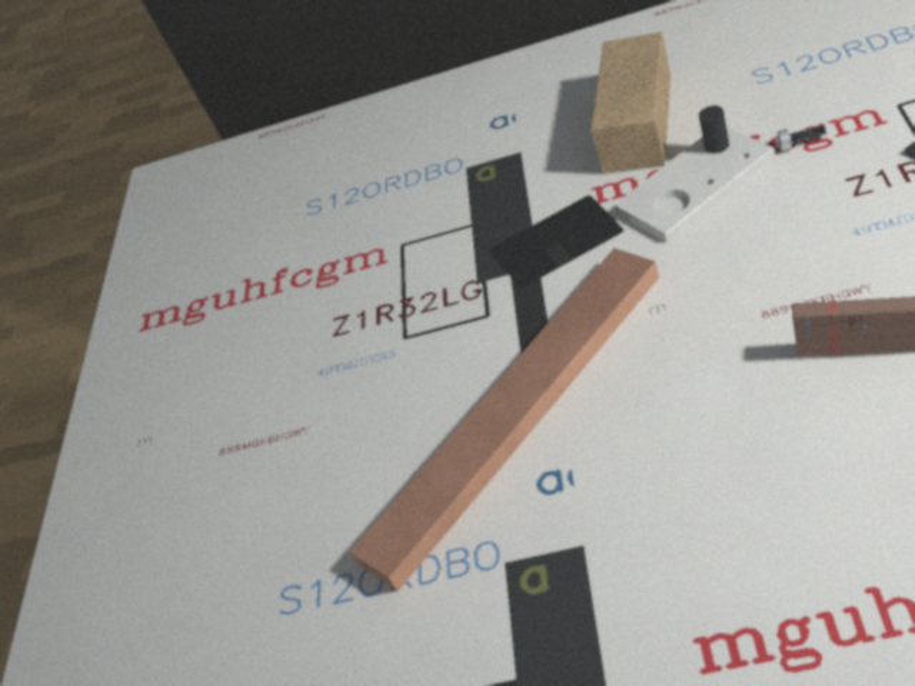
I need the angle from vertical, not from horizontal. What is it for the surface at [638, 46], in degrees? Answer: 90 deg.
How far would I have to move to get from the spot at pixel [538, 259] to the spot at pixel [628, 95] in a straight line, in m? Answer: 0.144 m.
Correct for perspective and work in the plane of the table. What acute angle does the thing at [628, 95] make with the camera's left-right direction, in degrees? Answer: 80 deg.
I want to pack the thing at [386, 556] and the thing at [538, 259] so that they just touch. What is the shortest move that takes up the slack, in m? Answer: 0.025 m.
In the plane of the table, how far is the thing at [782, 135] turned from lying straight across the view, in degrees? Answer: 1 deg.
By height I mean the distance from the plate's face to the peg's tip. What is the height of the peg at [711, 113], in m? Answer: 0.030 m.
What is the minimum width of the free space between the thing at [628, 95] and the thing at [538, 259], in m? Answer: 0.024 m.
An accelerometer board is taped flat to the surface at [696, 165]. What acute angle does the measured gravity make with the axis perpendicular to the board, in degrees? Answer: 0 deg.
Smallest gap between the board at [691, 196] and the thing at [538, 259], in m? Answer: 0.004 m.
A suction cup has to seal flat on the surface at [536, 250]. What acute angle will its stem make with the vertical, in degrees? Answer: 0 deg.
